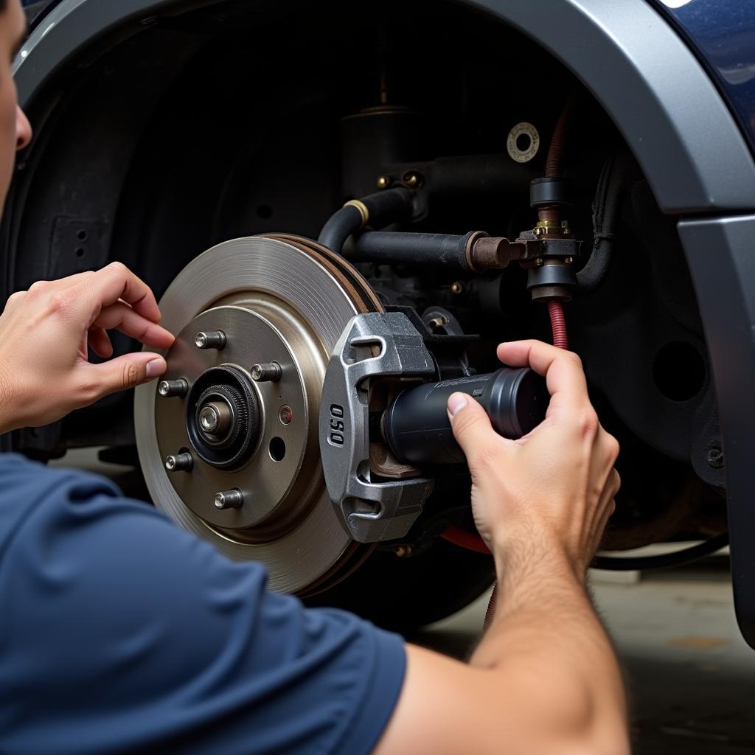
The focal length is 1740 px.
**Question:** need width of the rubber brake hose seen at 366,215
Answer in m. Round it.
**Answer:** 0.03

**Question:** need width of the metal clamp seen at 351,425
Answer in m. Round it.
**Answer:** 0.10

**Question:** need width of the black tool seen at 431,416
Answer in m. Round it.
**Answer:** 0.06

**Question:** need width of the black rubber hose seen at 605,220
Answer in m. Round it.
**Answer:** 0.02

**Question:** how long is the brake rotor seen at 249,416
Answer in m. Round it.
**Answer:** 0.30

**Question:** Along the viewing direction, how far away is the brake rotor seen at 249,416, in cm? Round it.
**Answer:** 147

